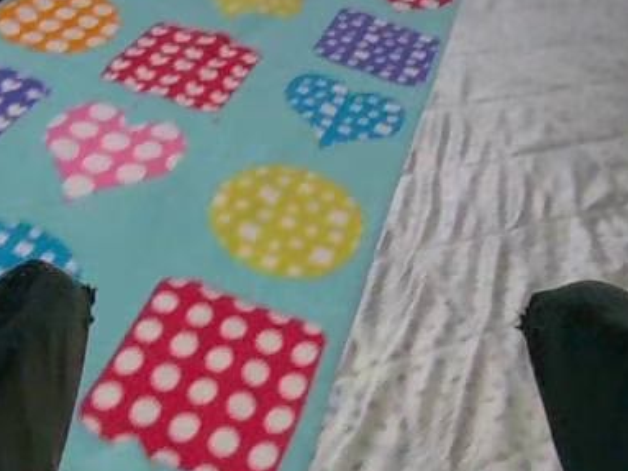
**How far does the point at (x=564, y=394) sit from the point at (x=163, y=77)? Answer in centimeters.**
63.7 centimeters

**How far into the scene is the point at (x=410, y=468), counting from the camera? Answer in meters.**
It's roughly 0.436 meters from the lens.

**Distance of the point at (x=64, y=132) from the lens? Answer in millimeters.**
Around 591 millimeters.

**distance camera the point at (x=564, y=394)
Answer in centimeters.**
Depth: 9.5 centimeters.

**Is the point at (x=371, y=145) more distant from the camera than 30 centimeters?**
yes

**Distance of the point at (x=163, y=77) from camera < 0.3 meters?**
no

